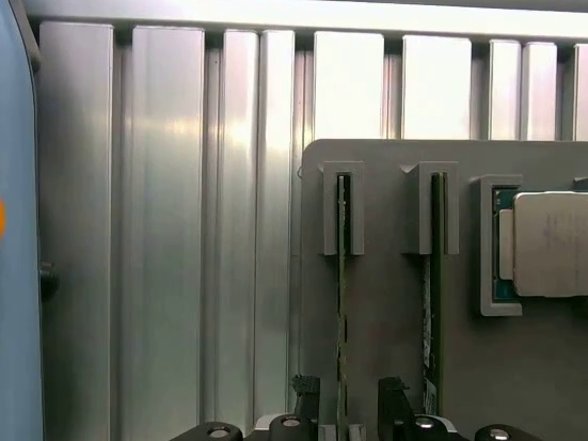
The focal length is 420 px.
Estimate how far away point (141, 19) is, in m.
0.182
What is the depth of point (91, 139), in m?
0.183
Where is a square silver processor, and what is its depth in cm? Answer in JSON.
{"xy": [559, 226], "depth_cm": 17.0}
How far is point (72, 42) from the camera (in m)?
0.182
